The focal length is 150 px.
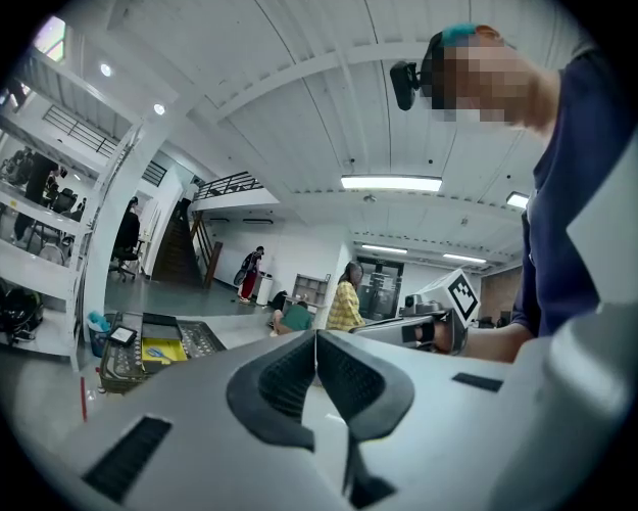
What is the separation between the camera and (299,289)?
143.53 inches

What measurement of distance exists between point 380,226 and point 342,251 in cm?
108.8

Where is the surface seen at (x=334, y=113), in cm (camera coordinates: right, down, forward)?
(16.5, -145.1, 124.6)

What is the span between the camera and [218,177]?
5.830 meters

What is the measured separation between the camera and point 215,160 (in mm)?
5336

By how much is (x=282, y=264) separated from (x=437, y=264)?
193.59 inches

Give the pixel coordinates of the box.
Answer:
(164, 352)

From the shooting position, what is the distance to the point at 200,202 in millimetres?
4316

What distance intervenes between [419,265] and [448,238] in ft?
6.440

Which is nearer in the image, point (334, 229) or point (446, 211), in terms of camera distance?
point (446, 211)

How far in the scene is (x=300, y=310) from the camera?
2.494 m

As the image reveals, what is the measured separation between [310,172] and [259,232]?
286.3 cm

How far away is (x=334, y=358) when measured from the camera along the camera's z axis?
86 millimetres

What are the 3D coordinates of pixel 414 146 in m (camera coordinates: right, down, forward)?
(1.065, -1.199, 1.336)

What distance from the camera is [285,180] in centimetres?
258.3

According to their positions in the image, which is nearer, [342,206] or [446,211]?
[446,211]

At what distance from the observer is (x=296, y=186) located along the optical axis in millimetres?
2697

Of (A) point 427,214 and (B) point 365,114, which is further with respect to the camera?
(A) point 427,214
